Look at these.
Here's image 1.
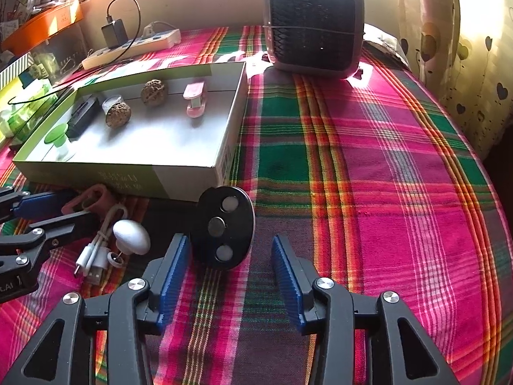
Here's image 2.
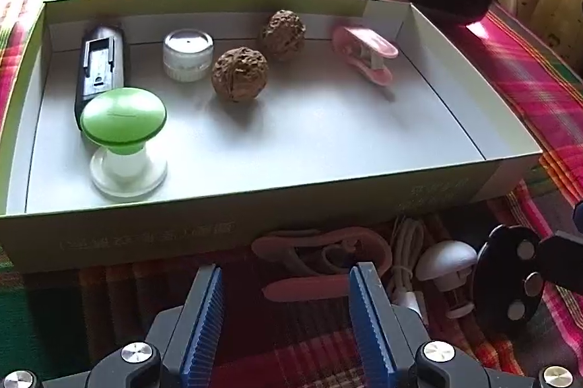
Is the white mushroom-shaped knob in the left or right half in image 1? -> left
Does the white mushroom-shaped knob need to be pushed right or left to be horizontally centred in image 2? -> left
